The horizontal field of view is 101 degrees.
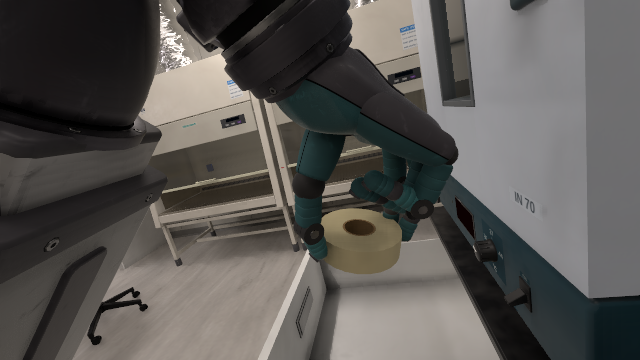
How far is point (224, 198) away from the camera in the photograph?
9.002ft

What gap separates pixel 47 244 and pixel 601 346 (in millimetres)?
342

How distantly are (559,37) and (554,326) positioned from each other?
0.825ft

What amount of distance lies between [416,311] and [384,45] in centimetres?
193.6

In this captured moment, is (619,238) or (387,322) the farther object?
(387,322)

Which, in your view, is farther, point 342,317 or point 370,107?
point 342,317

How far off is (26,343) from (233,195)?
2.782 metres

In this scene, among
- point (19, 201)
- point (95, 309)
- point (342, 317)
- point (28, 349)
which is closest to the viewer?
point (19, 201)

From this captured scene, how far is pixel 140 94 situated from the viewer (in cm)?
11.0

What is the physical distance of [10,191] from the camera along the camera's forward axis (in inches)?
3.02

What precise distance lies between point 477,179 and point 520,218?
119 millimetres

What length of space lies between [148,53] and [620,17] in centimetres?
24.5

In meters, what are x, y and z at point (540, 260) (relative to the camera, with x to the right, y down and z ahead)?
(0.214, 0.078, 0.260)

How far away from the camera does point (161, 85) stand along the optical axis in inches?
98.65

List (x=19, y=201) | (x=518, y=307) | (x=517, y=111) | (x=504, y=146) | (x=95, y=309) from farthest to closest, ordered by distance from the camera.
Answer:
(x=518, y=307) → (x=504, y=146) → (x=517, y=111) → (x=95, y=309) → (x=19, y=201)

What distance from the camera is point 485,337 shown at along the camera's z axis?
57.0cm

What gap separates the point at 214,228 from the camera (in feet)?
11.624

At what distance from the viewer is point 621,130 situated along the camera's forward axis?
0.166m

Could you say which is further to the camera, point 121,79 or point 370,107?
point 370,107

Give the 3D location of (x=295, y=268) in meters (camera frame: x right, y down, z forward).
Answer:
(-0.210, 0.759, 2.299)

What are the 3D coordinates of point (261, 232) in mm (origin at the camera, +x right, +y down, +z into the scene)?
(-656, 589, 3008)

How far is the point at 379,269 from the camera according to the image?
7.66 inches

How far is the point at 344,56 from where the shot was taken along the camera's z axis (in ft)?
0.387
